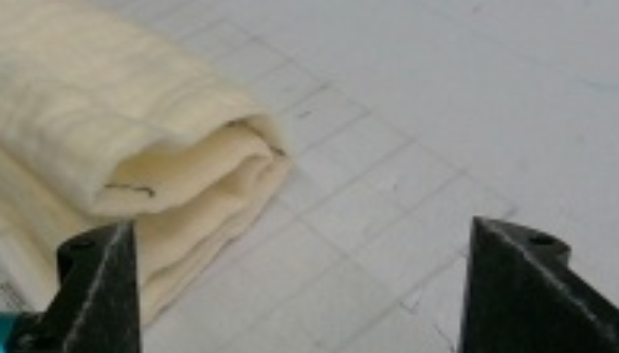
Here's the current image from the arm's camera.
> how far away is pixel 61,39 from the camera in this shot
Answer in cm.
19.2cm.
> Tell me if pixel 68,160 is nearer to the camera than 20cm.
Yep.
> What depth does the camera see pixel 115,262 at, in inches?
3.8in.
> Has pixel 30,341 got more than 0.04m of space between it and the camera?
Yep.
